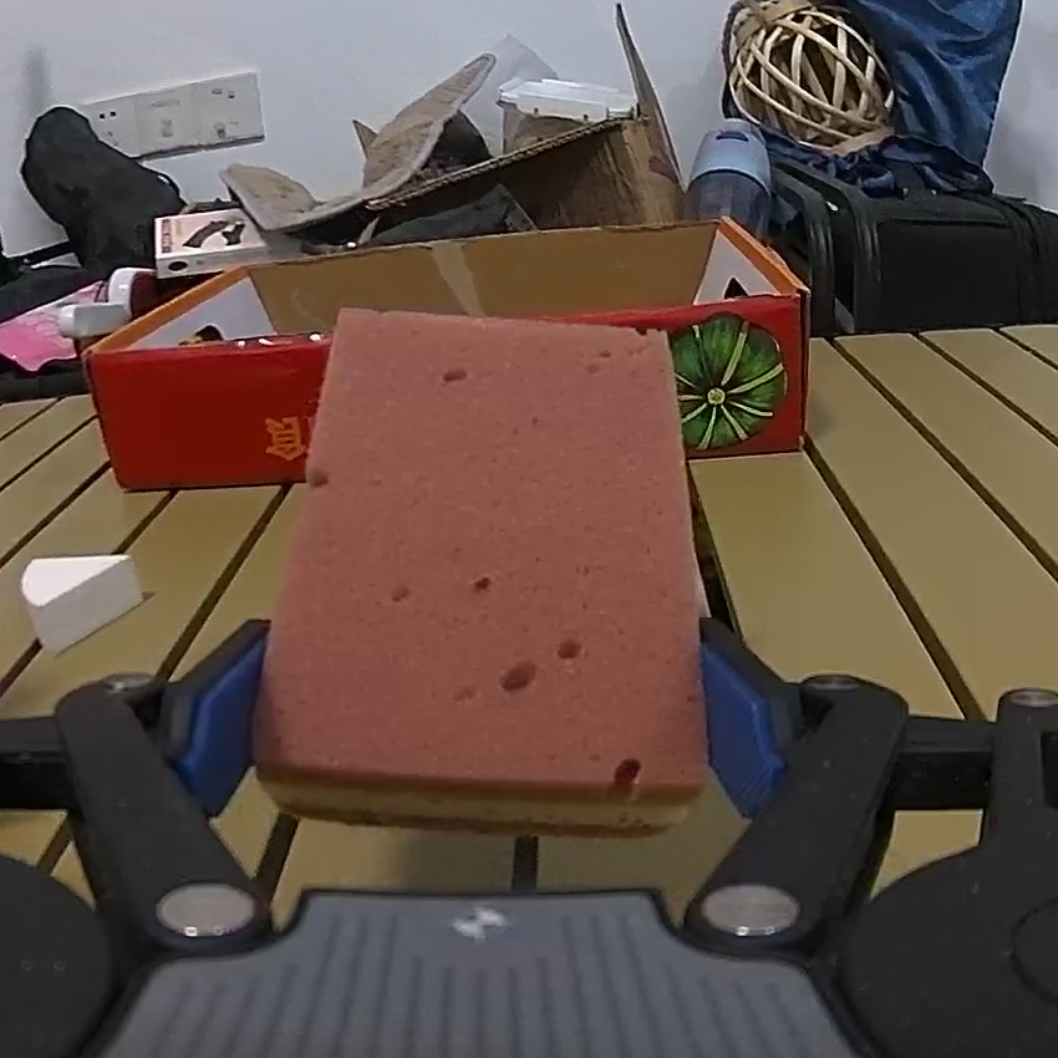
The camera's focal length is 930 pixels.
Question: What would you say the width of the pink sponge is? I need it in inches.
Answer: About 2.5 inches, judging by the image.

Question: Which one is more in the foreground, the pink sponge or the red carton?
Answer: The pink sponge is closest.

